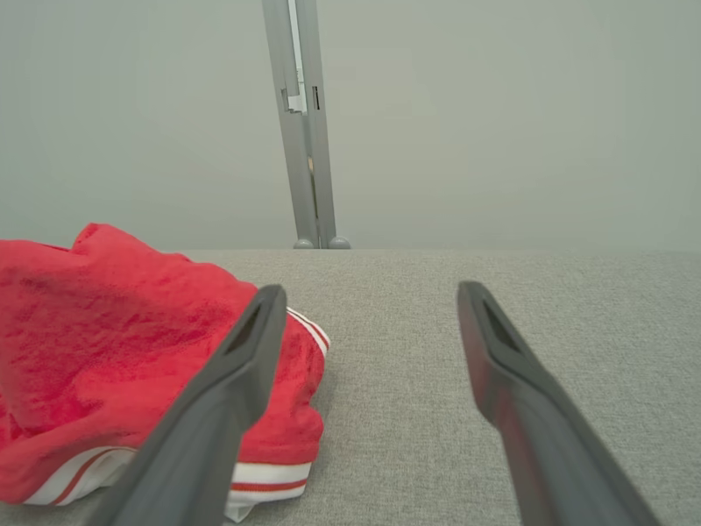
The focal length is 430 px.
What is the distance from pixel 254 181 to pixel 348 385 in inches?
21.96

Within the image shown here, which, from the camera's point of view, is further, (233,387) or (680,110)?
(680,110)

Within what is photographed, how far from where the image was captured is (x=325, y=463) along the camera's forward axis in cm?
23.4

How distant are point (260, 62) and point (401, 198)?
0.314m

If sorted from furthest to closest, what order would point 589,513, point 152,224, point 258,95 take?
point 152,224 > point 258,95 > point 589,513

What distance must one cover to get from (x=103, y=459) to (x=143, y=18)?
677 mm

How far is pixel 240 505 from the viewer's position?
0.678ft

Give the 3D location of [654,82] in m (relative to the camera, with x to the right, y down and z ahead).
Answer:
(0.441, -0.261, 0.610)

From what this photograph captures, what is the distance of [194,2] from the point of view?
63.9 centimetres

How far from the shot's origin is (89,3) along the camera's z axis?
65.6 centimetres

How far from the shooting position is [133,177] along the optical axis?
787 millimetres

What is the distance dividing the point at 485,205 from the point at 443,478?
578mm

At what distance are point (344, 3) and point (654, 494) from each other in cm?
65.9

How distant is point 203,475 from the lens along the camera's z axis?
6.6 cm

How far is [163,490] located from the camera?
0.061 m

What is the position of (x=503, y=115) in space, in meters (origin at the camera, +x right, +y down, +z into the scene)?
(0.236, -0.227, 0.660)

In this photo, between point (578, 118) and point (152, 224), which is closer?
point (578, 118)

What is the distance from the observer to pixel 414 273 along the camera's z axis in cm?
41.7

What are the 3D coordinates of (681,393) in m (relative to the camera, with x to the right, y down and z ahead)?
(0.206, 0.081, 0.263)

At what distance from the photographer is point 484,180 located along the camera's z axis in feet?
2.331

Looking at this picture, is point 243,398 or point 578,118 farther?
point 578,118

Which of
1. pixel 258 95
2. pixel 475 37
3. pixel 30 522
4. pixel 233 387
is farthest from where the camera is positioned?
pixel 258 95

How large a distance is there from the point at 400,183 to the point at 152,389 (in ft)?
1.939
